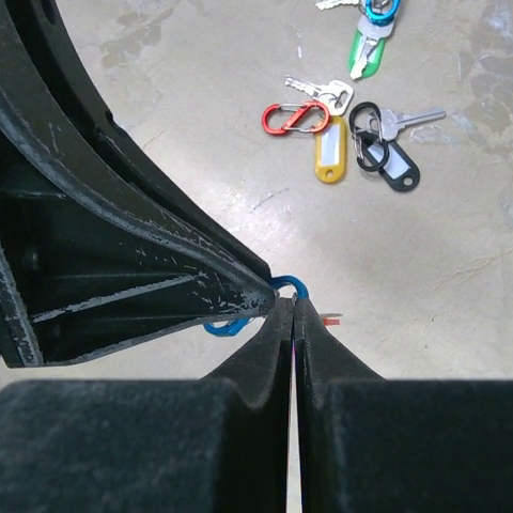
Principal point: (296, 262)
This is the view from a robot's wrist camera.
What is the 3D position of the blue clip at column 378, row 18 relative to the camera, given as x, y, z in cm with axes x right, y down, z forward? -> 5.7, -17.0, 29.0
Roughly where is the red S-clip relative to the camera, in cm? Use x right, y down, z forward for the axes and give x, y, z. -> 0.4, -10.9, 30.0
